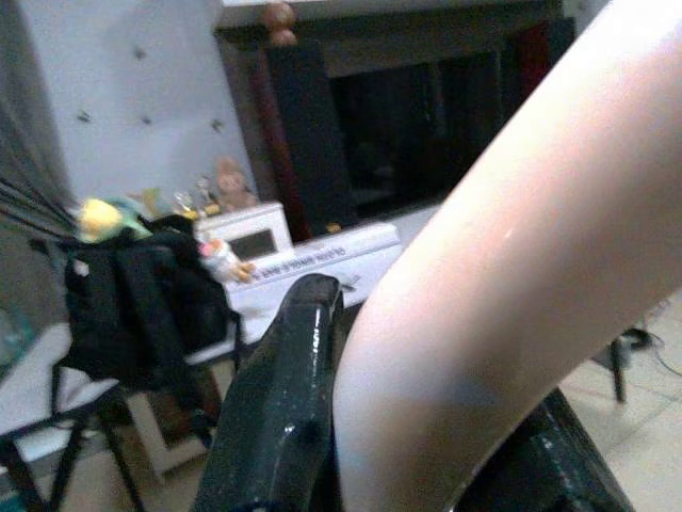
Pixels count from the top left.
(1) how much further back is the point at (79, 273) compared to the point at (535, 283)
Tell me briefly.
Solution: With the point at (535, 283) set to zero depth, the point at (79, 273) sits at 25.7 inches.
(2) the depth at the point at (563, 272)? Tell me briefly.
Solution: The point at (563, 272) has a depth from the camera of 2.5 inches.
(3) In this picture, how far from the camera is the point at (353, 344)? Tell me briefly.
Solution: The depth of the point at (353, 344) is 2.5 inches.
